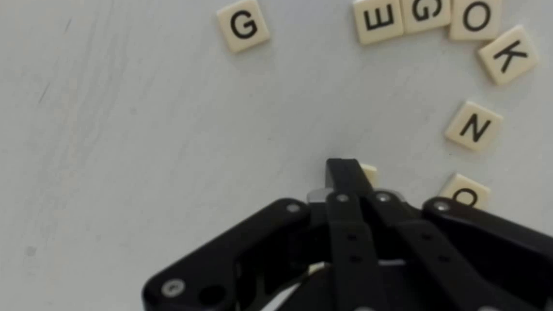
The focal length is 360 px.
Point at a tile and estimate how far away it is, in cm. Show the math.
Position in the image: (241, 19)
Opposite edges: (223, 32), (262, 17)
Size in pixels = √((262 - 223)² + (32 - 17)²) = 42 px
Actual size ≈ 1.8 cm
Depth = focal length · actual size / size in pixels = 360 · 1.8 / 42 = 15.4 cm
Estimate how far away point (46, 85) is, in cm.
17.2
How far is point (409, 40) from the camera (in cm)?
15.3
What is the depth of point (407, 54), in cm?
15.5
